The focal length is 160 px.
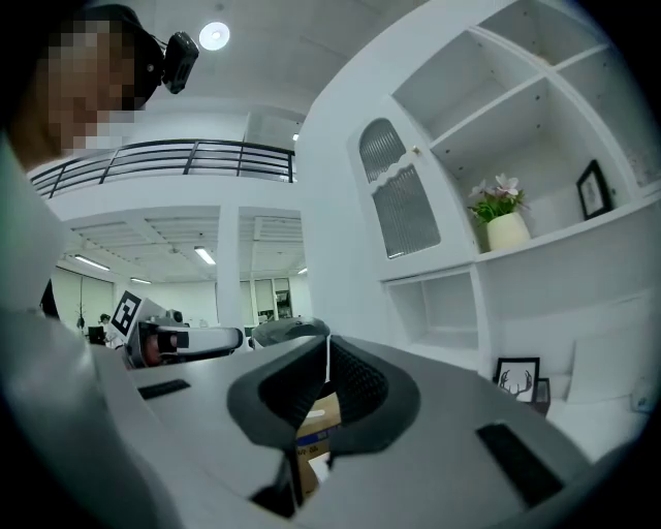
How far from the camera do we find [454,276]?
1.627 feet

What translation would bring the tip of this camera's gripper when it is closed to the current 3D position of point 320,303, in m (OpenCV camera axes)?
(-0.098, 0.373, 1.447)

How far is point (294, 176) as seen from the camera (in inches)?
90.00

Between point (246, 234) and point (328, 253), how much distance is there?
186.3 centimetres

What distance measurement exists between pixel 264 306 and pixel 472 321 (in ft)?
15.79

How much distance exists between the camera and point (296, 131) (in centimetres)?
292.6

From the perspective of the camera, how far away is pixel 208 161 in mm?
1693

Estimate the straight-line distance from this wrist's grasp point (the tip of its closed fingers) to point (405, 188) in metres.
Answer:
0.46

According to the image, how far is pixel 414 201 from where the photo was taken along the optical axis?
1.273 feet

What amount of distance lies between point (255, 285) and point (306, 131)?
406.7 centimetres

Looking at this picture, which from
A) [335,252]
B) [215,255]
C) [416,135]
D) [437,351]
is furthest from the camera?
[215,255]

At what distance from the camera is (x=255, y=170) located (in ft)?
6.66

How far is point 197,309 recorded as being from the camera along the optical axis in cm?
371.1

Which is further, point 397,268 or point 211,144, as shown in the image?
point 211,144

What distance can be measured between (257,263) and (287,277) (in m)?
1.02

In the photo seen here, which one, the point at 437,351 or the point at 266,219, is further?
the point at 266,219

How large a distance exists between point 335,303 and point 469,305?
39.14 inches

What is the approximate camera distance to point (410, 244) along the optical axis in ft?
1.35

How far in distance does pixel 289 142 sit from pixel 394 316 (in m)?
4.22

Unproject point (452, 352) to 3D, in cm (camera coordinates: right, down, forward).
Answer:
(36.1, 27.2, 35.5)

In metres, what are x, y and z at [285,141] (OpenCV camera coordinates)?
(-1.076, -2.850, 3.098)

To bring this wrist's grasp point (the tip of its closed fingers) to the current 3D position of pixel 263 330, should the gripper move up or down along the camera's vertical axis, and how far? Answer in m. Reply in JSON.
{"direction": "down", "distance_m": 0.419}

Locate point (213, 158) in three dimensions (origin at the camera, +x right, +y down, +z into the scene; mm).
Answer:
(-1706, -1489, 1706)

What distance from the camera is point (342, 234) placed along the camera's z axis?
3.863 ft

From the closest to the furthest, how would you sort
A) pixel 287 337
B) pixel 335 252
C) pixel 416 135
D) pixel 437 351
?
pixel 416 135 → pixel 437 351 → pixel 287 337 → pixel 335 252

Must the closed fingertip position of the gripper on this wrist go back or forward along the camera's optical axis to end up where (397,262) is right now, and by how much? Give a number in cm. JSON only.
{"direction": "forward", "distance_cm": 34.5}

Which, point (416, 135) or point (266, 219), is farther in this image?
point (266, 219)
